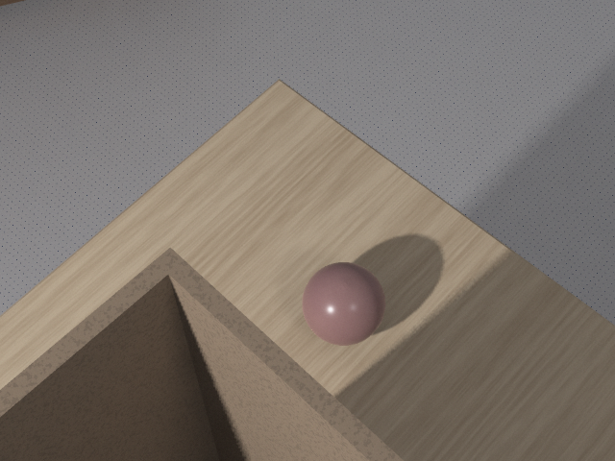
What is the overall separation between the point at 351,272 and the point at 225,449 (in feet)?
0.401

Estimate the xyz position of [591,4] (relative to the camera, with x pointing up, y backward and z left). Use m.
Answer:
(0.377, -1.686, -0.473)

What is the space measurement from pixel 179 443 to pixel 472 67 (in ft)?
4.409

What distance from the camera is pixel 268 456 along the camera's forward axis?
32.7 centimetres

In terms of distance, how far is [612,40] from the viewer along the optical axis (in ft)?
5.400

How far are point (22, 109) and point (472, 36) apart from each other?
72.9cm

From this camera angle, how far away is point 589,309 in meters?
0.502

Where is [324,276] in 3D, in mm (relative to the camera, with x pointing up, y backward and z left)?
(-21, -472, -8)

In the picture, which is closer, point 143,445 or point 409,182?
point 143,445

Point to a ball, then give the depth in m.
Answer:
[343, 303], 0.463 m

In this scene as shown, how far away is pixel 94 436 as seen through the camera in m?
0.297

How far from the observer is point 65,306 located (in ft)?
1.657

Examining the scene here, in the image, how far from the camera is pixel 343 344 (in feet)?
1.562

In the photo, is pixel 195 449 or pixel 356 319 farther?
pixel 356 319

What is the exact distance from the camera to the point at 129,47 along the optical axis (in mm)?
1647

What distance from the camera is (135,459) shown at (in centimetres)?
33.4

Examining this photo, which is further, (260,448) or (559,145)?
(559,145)
